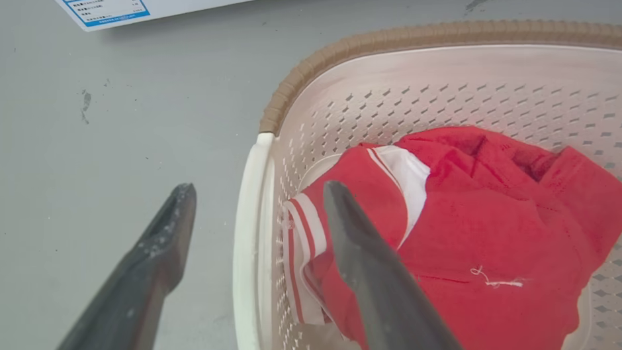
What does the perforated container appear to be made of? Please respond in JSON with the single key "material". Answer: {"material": "plastic"}
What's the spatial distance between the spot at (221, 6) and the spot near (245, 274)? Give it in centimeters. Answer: 34.7
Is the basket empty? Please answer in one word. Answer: No
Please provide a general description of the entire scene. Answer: The photo looks down on a pale perforated basket with a tan rim, which holds a red garment with white parts and striped trim. Two dark gripper fingers extend into view from the bottom, one on either side of the basket's left wall. The basket is on a grey surface, and the corner of a white object with a blue-and-white label is visible at the top left.
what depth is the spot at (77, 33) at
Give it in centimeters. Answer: 36.6
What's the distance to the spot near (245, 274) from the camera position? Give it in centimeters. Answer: 14.6
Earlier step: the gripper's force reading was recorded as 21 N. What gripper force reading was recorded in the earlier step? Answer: The recorded gripper force reading was 21 N.
